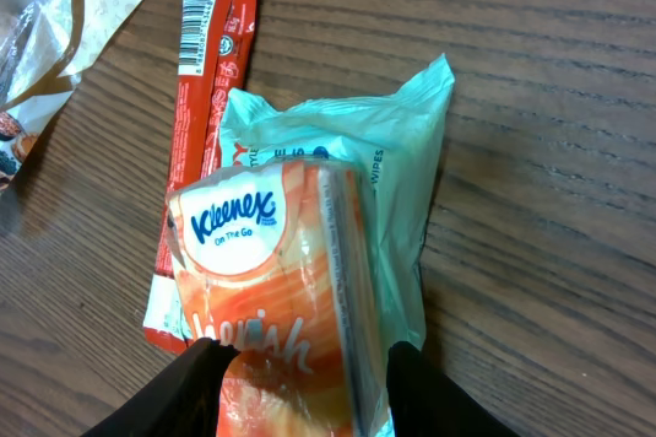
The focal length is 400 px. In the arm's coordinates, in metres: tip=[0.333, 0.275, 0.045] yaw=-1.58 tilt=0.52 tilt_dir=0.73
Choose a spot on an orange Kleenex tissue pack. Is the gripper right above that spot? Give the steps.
Orange Kleenex tissue pack: at (269, 221)
Where the gripper would land: (307, 360)
Gap right in the picture ≈ -0.010 m
Gap up in the picture ≈ 0.033 m
Picture right, in the arm's axes = (cos(yaw), sin(yaw)) = (cos(-1.58), sin(-1.58)) = (-0.009, -1.000)
Picture up, in the arm's axes = (-sin(yaw), cos(yaw)) = (1.000, -0.009)
Move = gap right × picture right + gap up × picture up = -0.010 × (-0.009, -1.000) + 0.033 × (1.000, -0.009) = (0.033, 0.010) m
New position = tip + move = (0.333, 0.275) + (0.033, 0.010) = (0.366, 0.285) m
Distance to move = √(0.033² + 0.010²) = 0.034 m
Lined up (within 0.02 m)? 0.034 ≥ 0.02, so no
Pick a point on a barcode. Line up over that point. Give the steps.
Barcode: at (195, 38)
Where the gripper would land: (307, 360)
Gap right in the picture ≈ -0.066 m
Gap up in the picture ≈ 0.099 m
Picture right, in the arm's axes = (cos(yaw), sin(yaw)) = (cos(-1.58), sin(-1.58)) = (-0.009, -1.000)
Picture up, in the arm's axes = (-sin(yaw), cos(yaw)) = (1.000, -0.009)
Move = gap right × picture right + gap up × picture up = -0.066 × (-0.009, -1.000) + 0.099 × (1.000, -0.009) = (0.100, 0.065) m
New position = tip + move = (0.333, 0.275) + (0.100, 0.065) = (0.433, 0.340) m
Distance to move = √(0.100² + 0.065²) = 0.119 m
Lined up already (within 0.02 m)? 0.119 ≥ 0.02, so no
